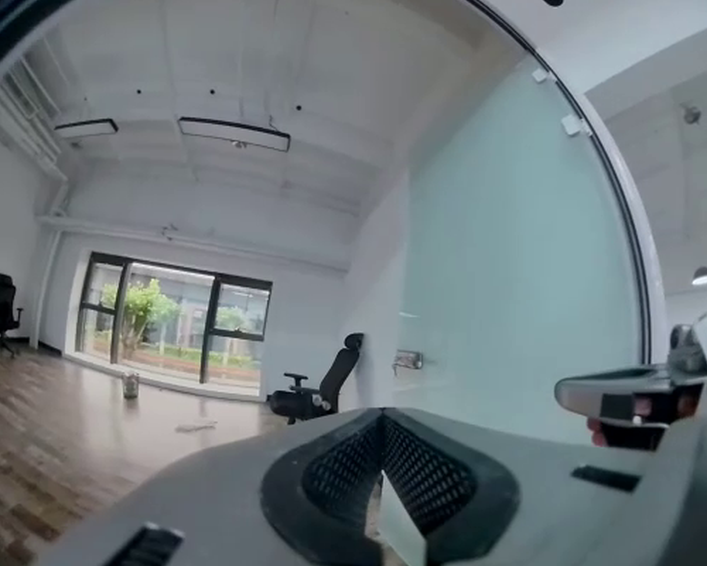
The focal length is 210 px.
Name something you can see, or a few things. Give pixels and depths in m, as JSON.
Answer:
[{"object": "door", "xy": [518, 293], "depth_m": 0.518}]

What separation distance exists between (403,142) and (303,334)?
2792 mm

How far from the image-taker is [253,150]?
2.65 m

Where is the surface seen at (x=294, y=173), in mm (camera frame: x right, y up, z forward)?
(-902, 1657, 3051)

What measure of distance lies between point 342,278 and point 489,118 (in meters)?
2.86

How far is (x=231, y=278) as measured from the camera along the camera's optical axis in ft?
10.32

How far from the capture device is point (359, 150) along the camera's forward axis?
96.85 inches

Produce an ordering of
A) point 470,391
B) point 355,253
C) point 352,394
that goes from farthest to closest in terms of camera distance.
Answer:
point 355,253 → point 352,394 → point 470,391

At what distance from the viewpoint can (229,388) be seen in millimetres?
2794

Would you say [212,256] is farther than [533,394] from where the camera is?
Yes

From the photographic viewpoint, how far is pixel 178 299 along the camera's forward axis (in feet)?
9.66

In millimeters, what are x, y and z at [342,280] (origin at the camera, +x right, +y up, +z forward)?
(-169, 34, 3359)

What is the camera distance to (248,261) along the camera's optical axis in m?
3.16

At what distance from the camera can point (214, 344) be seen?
2962 millimetres

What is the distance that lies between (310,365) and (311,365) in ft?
0.07

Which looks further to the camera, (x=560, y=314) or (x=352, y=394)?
(x=352, y=394)

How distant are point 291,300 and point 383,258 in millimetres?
1835

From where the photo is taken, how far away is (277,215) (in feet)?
10.50
